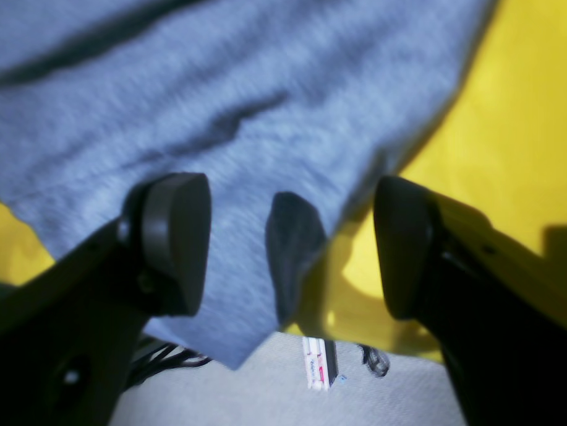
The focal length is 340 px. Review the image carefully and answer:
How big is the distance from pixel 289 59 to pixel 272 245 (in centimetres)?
7.9

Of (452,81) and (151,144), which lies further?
(151,144)

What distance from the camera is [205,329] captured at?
0.171 metres

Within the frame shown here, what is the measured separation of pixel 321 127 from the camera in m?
0.139

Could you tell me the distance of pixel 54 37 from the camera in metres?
0.193

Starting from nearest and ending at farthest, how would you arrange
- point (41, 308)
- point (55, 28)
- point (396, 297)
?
point (41, 308)
point (396, 297)
point (55, 28)

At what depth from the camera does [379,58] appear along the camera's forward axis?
13.0 cm

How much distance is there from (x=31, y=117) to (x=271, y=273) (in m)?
0.176

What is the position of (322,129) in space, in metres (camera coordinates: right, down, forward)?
(0.016, -0.034, 0.139)

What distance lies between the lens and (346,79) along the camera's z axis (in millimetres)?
135

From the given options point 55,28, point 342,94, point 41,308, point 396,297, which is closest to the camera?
point 41,308

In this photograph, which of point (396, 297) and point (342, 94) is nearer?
point (396, 297)

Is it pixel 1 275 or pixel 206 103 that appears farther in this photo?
pixel 1 275

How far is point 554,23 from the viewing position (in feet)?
0.360

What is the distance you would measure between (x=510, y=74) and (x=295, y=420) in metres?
1.030

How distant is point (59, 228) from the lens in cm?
20.4

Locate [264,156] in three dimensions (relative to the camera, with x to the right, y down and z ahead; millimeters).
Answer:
(-8, -25, 152)

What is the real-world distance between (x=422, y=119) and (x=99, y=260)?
11.3 centimetres

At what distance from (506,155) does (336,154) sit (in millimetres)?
60

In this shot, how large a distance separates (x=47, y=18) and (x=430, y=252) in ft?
0.771

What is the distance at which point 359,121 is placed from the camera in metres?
0.132

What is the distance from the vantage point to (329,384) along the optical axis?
35.08 inches

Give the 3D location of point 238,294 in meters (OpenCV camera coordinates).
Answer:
(-0.021, 0.039, 0.160)
